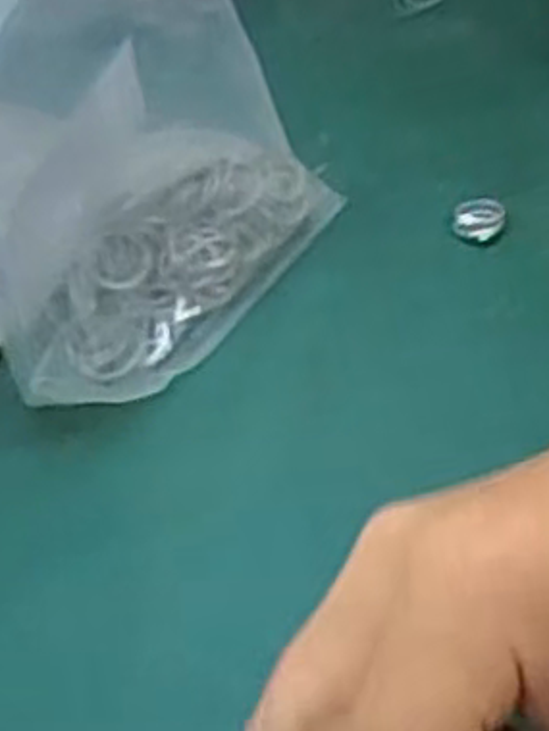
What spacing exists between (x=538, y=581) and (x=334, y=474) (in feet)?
0.474

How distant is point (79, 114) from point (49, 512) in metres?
0.123

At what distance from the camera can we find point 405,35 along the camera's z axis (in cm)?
54.3

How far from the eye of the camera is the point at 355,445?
14.59 inches

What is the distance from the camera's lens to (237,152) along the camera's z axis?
431mm

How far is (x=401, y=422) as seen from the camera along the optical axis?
37.7 cm

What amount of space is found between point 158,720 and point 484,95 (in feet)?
0.924

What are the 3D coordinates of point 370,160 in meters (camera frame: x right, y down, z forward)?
(0.034, -0.073, 0.475)

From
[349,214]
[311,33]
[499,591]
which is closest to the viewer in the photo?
[499,591]

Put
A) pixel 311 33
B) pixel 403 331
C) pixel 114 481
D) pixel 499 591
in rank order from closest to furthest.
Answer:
pixel 499 591 < pixel 114 481 < pixel 403 331 < pixel 311 33

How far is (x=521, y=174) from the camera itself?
0.457 meters

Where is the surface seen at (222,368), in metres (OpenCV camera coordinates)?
(-0.016, 0.001, 0.394)

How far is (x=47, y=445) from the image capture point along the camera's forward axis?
0.379m

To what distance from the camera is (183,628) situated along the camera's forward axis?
0.331m

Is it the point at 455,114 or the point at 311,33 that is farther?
the point at 311,33

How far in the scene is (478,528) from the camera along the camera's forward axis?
0.750ft

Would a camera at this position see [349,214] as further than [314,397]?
Yes

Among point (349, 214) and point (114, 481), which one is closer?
point (114, 481)

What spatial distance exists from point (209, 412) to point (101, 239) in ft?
0.235

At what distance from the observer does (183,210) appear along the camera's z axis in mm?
426

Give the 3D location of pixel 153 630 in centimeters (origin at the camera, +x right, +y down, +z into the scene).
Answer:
(-3.1, 6.7, 33.2)

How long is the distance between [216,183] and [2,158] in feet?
0.232

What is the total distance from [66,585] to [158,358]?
0.085 metres
